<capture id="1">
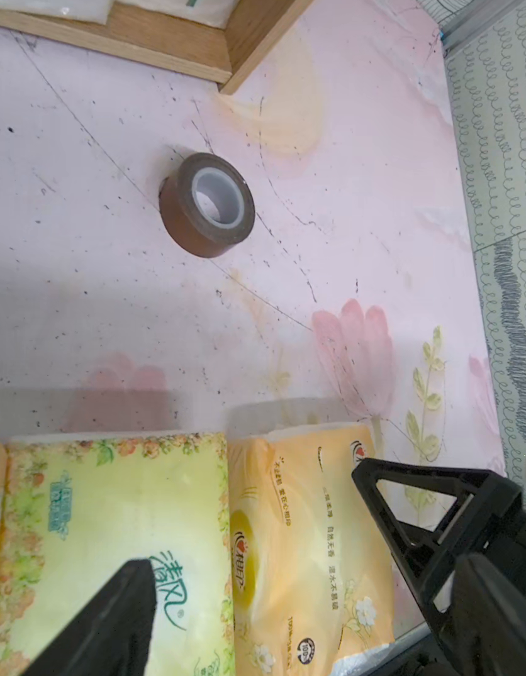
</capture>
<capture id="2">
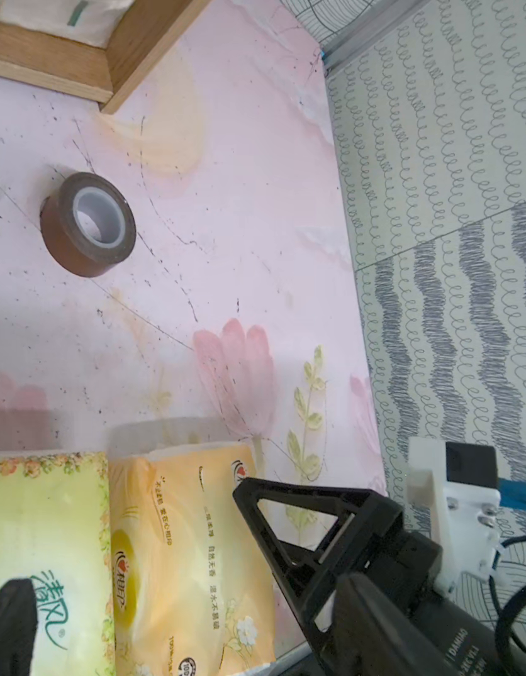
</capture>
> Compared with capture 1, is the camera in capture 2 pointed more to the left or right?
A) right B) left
A) right
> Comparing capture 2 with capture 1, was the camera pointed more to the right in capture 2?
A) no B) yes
B) yes
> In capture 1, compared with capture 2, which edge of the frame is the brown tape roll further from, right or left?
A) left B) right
A) left
